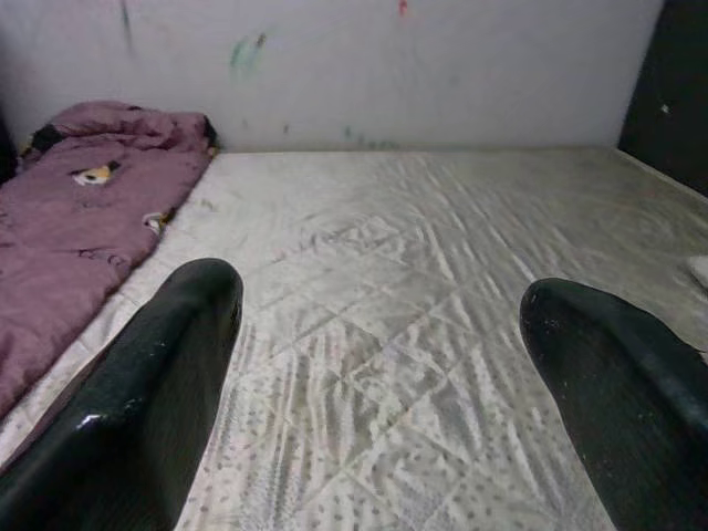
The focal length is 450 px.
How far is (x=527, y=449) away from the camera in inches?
19.52

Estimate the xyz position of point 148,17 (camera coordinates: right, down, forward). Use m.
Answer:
(-0.535, -0.647, 1.159)

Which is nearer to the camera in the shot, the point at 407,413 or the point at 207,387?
the point at 207,387

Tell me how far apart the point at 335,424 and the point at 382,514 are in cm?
11.7

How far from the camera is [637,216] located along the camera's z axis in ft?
3.29

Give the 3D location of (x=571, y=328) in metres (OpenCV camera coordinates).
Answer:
(0.041, 0.012, 0.084)

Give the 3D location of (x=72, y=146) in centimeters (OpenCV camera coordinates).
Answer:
(-75.8, -32.0, 119.8)

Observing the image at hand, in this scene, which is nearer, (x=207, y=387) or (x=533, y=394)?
(x=207, y=387)

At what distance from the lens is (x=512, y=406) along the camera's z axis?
54.6 cm

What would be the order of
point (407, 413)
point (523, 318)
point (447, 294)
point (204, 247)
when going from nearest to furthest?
point (523, 318) → point (407, 413) → point (447, 294) → point (204, 247)

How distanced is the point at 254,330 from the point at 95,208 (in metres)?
0.54

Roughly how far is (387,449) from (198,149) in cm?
100.6

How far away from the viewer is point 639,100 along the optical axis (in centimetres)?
127.5

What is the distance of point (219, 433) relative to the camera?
1.688 ft

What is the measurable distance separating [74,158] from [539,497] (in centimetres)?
126.2

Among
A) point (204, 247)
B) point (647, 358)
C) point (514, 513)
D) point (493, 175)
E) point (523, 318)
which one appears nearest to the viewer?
point (647, 358)

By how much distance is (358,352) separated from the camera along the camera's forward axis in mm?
624

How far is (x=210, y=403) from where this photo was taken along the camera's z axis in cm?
8.6

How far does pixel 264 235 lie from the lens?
90.3 centimetres

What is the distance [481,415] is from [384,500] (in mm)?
161

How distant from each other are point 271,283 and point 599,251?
0.63 m

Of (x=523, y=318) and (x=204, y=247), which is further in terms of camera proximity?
(x=204, y=247)

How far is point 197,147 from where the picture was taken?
122.0cm
